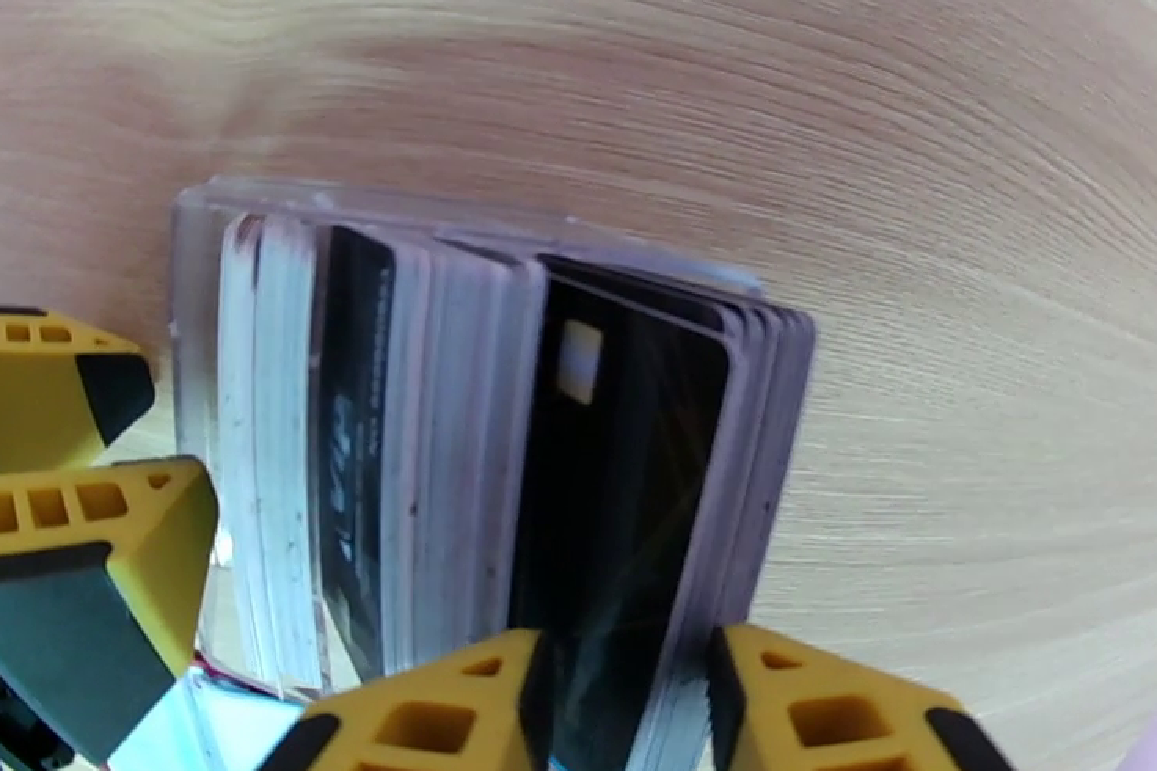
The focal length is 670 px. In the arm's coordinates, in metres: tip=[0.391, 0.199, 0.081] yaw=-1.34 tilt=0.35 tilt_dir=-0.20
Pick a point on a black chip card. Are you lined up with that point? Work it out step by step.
Black chip card: pixel (635, 493)
Spot straight below the gripper: (637, 655)
Error right in the image ≈ -0.001 m
Error up in the image ≈ 0.028 m
Image right, in the arm's axes = (cos(yaw), sin(yaw)) = (cos(-1.34), sin(-1.34)) = (0.229, -0.973)
Image up, in the arm's axes = (-sin(yaw), cos(yaw)) = (0.973, 0.229)
Move = error right · image right + error up · image up = -0.001 · (0.229, -0.973) + 0.028 · (0.973, 0.229) = (0.027, 0.007) m
New position = tip + move = (0.391, 0.199) + (0.027, 0.007) = (0.418, 0.206) m
Distance to move = √(0.027² + 0.007²) = 0.028 m
Lined up (within 0.02 m)? 0.028 ≥ 0.02, so no
